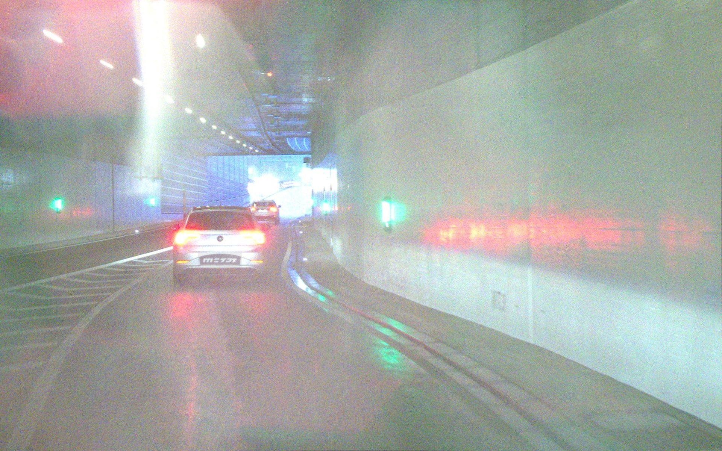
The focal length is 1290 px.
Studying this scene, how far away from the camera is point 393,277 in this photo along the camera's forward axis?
70.4 ft

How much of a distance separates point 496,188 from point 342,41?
572 inches

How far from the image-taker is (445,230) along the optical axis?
17.5 meters

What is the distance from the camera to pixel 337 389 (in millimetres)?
10684

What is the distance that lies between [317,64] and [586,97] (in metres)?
22.4

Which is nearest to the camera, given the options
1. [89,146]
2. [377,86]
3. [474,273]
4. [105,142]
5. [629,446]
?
[629,446]

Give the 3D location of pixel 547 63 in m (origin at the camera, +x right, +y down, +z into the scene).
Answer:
(1.85, -1.53, 12.61)

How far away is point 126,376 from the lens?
11376mm

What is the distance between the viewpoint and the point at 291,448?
318 inches

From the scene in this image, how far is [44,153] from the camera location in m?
42.1

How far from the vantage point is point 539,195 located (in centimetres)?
1316

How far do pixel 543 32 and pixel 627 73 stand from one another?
2.76 metres

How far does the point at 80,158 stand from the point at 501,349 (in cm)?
3638

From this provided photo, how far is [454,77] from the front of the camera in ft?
55.2

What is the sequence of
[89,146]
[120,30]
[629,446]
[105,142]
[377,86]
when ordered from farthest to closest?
[105,142] > [89,146] > [120,30] > [377,86] > [629,446]

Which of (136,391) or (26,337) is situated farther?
(26,337)

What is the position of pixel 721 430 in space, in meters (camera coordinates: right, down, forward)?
(2.34, 1.34, 8.30)

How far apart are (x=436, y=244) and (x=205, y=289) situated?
18.0ft

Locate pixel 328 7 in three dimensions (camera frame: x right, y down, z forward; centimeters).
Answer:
(-56, -388, 2360)

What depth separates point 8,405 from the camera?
975 cm

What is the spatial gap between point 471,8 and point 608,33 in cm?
517

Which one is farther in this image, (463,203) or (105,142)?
(105,142)

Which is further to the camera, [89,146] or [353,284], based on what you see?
[89,146]
